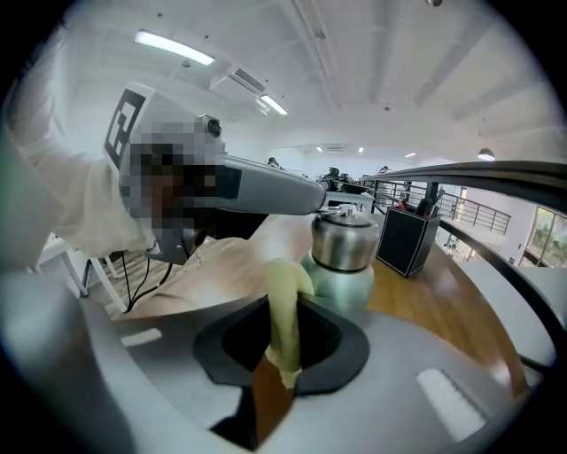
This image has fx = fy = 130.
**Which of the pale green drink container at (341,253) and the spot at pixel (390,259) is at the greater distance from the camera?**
The spot at pixel (390,259).

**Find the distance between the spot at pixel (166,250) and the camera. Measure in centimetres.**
Approximately 11.7 centimetres.

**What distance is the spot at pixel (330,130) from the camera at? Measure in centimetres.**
380.4 centimetres or so.

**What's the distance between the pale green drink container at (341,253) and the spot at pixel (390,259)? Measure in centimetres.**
Looks like 22.0 centimetres.

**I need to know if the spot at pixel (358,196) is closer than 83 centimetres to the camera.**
No

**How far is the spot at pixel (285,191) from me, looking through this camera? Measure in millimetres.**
104 millimetres or so.

